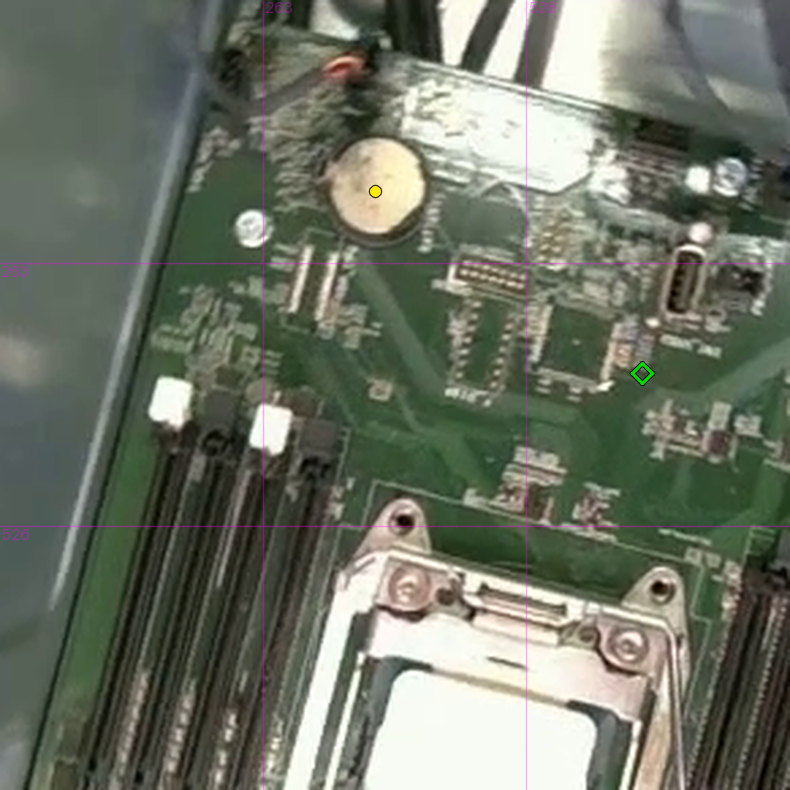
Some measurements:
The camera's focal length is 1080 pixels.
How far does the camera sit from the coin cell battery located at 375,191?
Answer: 222 mm
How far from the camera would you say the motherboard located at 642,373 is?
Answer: 227 mm
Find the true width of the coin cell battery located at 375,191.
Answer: 22 mm
